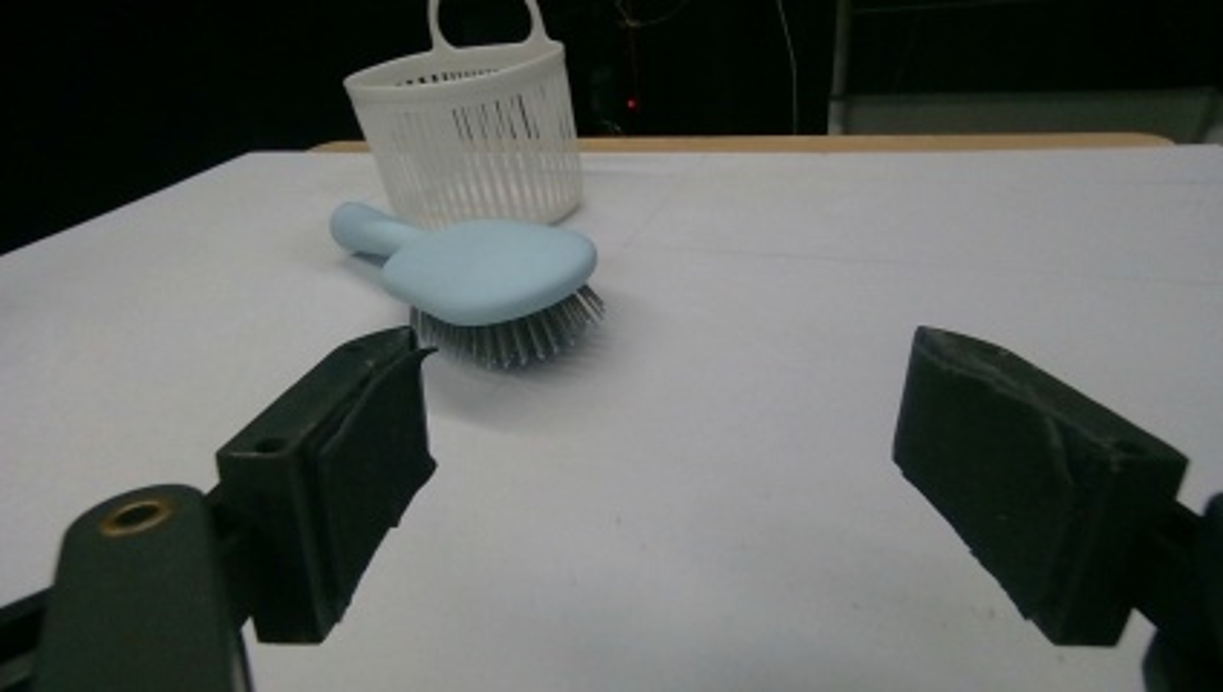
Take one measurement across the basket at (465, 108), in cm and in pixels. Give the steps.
Real size ≈ 12.0 cm
Edge pixels: (362, 128), (570, 100)
Size in pixels = √((570 − 362)² + (128 − 100)²) = 210 px
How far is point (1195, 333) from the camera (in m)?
0.210
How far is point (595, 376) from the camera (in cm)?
24.6
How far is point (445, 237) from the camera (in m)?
0.281
